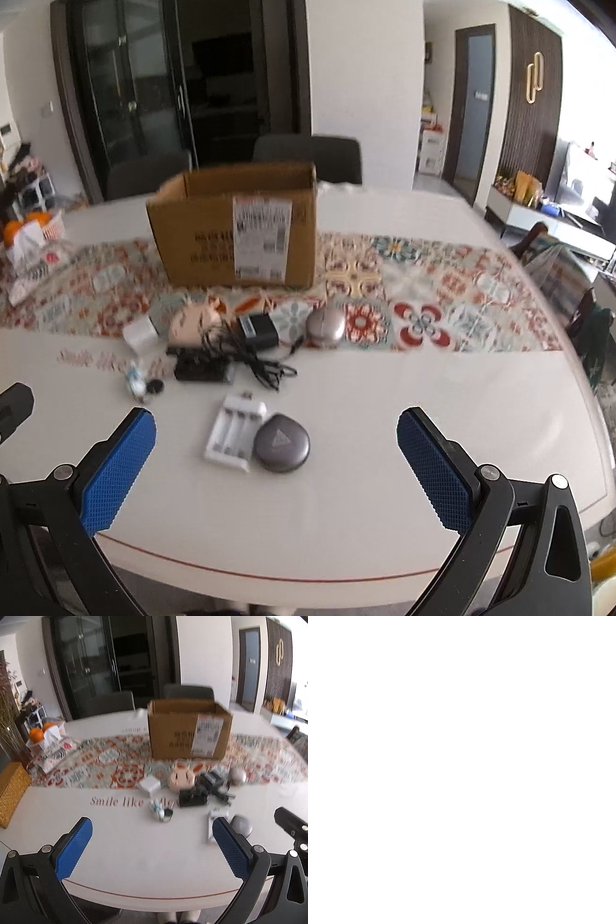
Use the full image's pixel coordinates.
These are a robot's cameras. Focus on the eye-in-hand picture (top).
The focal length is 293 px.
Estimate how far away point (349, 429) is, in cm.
28.7
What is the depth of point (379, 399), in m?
0.308
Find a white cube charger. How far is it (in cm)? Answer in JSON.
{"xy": [140, 335], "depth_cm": 35.7}
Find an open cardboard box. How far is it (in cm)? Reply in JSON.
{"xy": [239, 232], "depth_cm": 37.6}
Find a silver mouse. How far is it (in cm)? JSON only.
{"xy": [325, 326], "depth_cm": 35.2}
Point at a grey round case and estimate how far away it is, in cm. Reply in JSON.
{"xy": [283, 443], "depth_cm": 25.8}
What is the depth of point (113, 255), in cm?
57.1
